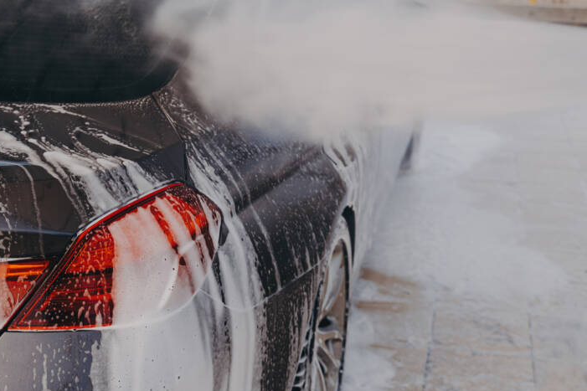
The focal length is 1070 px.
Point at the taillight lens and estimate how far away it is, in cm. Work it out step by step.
Pixel: (129, 264)
Opposite edges: (10, 329), (219, 212)
Apparent span = sqrt((219 - 10)^2 + (329 - 212)^2) = 240 px
True span ≈ 36.0 cm
Depth = focal length * true span / apparent span = 1070 * 36.0 / 240 = 160.5 cm
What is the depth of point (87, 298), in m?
1.580
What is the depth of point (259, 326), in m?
1.894
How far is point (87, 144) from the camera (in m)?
1.711
